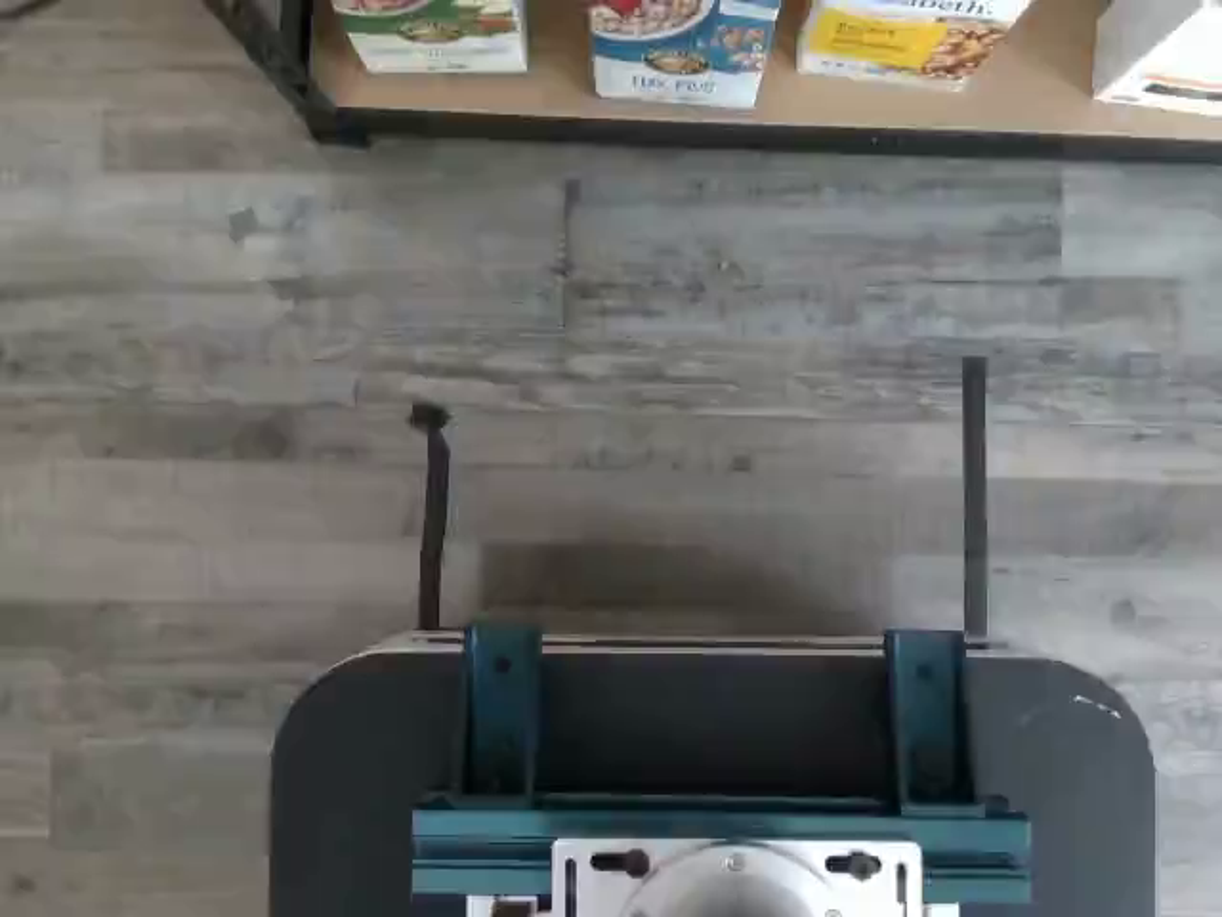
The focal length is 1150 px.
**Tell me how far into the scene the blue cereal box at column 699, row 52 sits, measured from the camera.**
roughly 812 millimeters

